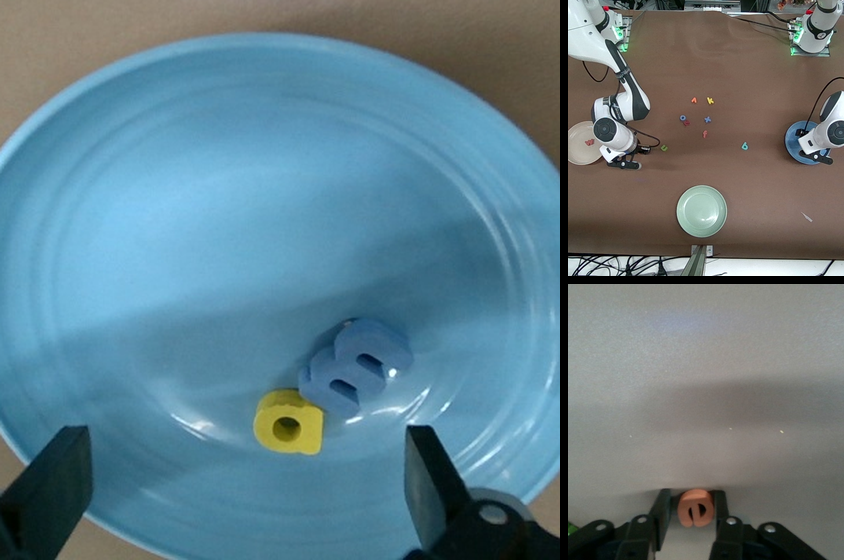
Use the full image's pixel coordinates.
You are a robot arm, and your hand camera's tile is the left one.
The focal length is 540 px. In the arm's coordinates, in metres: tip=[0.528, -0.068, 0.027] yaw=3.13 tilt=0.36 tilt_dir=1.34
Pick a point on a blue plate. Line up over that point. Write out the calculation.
Blue plate: at (184, 230)
Spot straight below the gripper: (260, 377)
Gap right in the picture ~ -0.023 m
Gap up in the picture ~ 0.056 m
Picture right, in the arm's axes = (cos(yaw), sin(yaw)) = (cos(3.13), sin(3.13)) = (-1.000, 0.012)
Picture up, in the arm's axes = (-sin(yaw), cos(yaw)) = (-0.012, -1.000)
Move = gap right * picture right + gap up * picture up = -0.023 * (-1.000, 0.012) + 0.056 * (-0.012, -1.000) = (0.022, -0.056) m
New position = tip + move = (0.528, -0.068) + (0.022, -0.056) = (0.550, -0.124) m
Length of the move = sqrt(0.022**2 + (-0.056)**2) = 0.060 m
Already lined up (within 0.02 m)? 0.060 >= 0.02, so no
